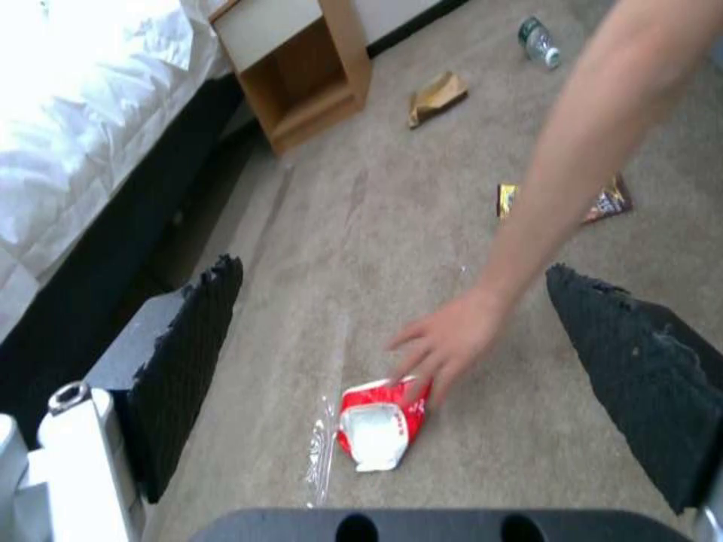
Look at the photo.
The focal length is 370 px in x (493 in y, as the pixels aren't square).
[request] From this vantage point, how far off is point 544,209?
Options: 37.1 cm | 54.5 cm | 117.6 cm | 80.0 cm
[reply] 37.1 cm
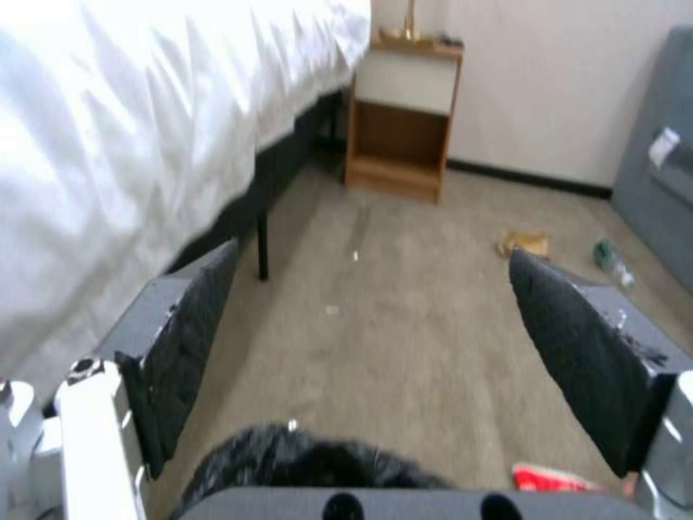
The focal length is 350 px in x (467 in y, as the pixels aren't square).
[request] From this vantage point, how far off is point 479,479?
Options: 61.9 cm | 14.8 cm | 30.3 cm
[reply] 61.9 cm
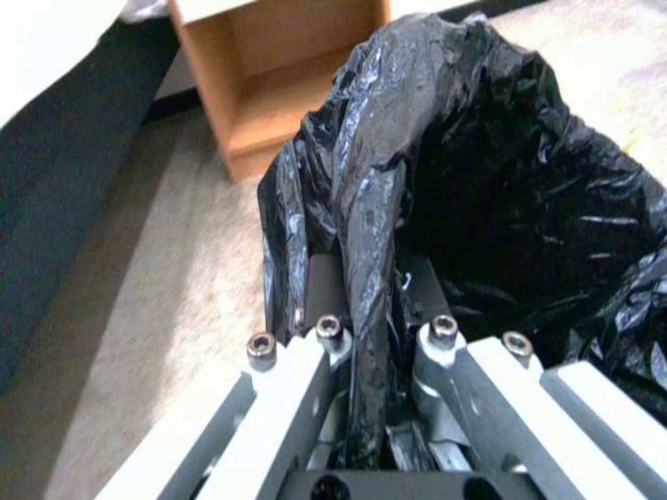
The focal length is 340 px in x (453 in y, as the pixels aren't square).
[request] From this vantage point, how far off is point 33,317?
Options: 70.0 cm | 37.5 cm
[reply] 37.5 cm
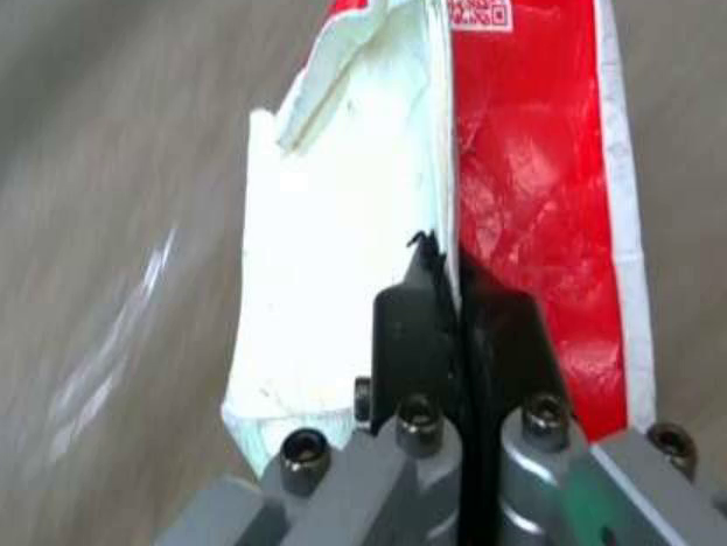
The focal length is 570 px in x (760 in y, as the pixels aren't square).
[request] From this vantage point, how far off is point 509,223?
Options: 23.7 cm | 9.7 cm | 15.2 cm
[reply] 15.2 cm
